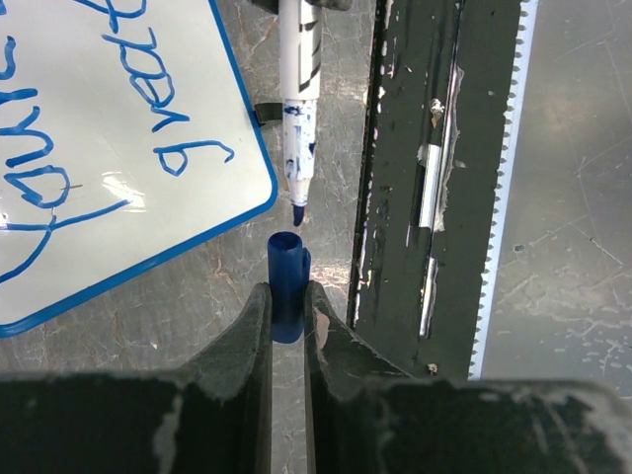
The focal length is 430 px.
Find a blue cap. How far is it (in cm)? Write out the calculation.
Position in the image: (287, 267)
Edges: (271, 288), (306, 286)
Apparent size = sqrt((306 - 271)**2 + (288 - 286)**2) = 35 px
Physical size ~ 1.1 cm
Distance from the camera = focal length * physical size / apparent size = 430 * 1.1 / 35 = 13.5 cm
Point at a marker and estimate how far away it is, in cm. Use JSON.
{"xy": [298, 118], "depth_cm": 10.6}
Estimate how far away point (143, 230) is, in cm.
23.5
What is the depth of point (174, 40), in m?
0.27
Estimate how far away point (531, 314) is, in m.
0.39
